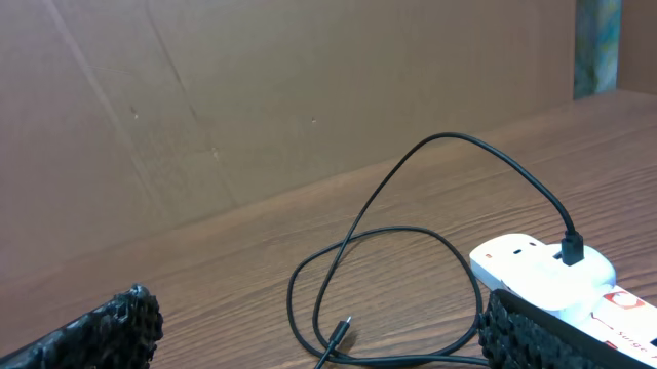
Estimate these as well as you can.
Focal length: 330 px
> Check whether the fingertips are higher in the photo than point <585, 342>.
yes
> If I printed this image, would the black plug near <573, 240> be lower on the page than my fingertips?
no
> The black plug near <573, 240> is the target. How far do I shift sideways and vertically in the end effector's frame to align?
0.173 m to the right, then 0.062 m down
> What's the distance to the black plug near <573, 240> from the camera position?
0.231 m
